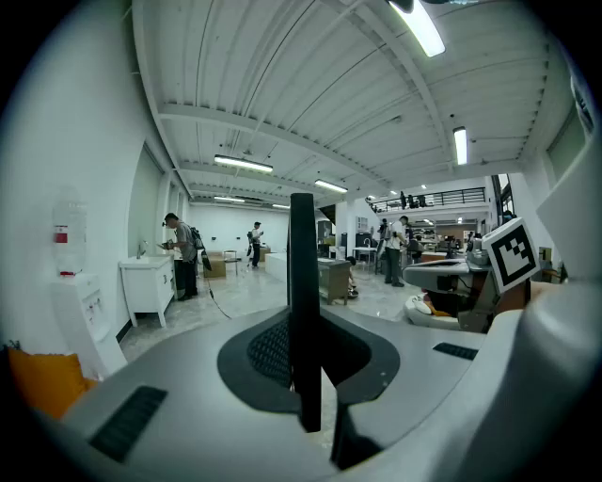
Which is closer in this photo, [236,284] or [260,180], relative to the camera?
[236,284]

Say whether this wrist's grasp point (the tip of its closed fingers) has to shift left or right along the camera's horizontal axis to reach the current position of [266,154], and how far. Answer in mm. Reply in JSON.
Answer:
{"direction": "left", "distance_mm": 796}

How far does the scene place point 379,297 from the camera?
8.284ft

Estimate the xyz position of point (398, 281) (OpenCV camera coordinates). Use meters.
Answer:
(2.315, 1.050, 2.973)

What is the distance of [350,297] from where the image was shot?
2558mm

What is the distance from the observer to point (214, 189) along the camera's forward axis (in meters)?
4.489

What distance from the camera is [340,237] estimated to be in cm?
563.9

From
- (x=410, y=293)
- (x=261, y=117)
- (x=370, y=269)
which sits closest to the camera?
(x=261, y=117)

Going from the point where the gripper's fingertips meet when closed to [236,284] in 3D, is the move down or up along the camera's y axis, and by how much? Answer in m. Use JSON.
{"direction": "down", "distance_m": 1.086}

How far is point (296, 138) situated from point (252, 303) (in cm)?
295.4

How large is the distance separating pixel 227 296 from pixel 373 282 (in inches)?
135.69

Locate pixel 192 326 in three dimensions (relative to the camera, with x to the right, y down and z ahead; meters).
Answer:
(-1.405, 1.138, 1.378)

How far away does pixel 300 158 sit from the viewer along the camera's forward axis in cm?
306.9

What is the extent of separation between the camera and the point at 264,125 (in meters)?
1.853

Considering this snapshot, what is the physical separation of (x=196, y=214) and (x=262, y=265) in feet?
11.047

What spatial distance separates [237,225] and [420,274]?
5965 millimetres

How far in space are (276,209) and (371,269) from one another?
456.7cm

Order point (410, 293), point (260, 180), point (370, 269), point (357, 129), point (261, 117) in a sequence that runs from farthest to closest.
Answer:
point (370, 269) → point (260, 180) → point (410, 293) → point (357, 129) → point (261, 117)

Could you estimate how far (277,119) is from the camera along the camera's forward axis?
183.0 centimetres

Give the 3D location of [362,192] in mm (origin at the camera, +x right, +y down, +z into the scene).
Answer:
(2214, -1652, 4864)

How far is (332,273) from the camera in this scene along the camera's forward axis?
2.025 m

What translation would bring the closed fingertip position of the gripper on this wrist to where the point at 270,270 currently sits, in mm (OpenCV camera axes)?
(-980, 963, 4131)

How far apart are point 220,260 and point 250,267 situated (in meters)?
1.515

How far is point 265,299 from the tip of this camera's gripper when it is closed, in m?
2.681

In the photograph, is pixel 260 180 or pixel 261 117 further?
pixel 260 180

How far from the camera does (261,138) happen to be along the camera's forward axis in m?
2.305

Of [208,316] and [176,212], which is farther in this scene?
[176,212]
